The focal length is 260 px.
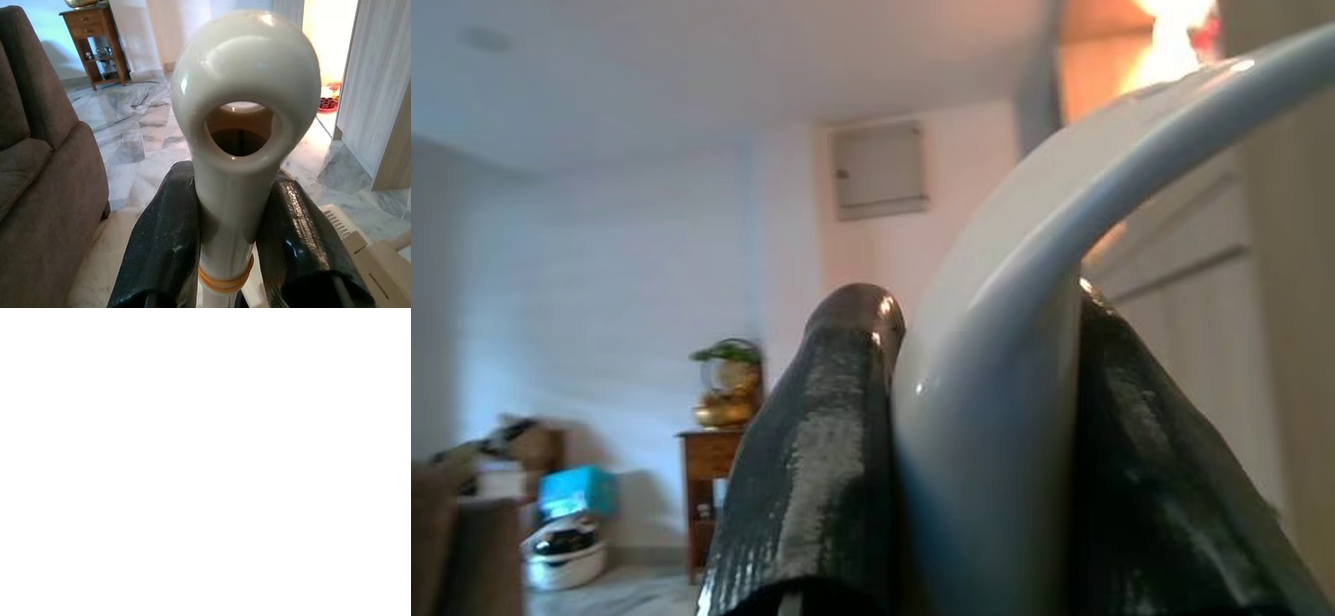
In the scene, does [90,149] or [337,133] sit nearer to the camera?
[90,149]

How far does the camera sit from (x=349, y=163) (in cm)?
116.1

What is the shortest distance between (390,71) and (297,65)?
1.003 m

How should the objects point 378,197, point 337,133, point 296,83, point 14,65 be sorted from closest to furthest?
point 296,83 < point 14,65 < point 378,197 < point 337,133

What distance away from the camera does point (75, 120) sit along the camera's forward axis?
0.885 metres

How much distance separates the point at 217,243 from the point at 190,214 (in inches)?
0.82

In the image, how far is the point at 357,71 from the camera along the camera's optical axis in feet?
3.405

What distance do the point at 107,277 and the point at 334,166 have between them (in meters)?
1.005

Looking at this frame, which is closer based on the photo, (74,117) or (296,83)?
(296,83)

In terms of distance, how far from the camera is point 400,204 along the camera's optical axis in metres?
0.948

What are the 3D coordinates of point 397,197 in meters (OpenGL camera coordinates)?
(0.708, -0.166, -0.978)

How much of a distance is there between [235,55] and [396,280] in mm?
428

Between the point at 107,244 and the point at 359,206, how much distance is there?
0.952m

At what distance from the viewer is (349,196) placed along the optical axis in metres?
1.016

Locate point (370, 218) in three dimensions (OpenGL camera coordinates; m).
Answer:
(0.569, -0.231, -0.921)

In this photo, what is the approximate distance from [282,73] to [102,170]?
1012 millimetres

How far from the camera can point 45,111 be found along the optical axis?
806 mm

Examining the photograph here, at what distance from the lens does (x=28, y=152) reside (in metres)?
0.757

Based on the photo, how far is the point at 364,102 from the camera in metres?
1.008

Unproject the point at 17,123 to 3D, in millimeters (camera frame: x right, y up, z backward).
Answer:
(-565, 89, -768)

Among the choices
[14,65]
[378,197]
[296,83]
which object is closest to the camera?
[296,83]

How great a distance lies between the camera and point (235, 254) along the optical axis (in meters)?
0.087

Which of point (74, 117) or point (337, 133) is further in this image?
point (337, 133)
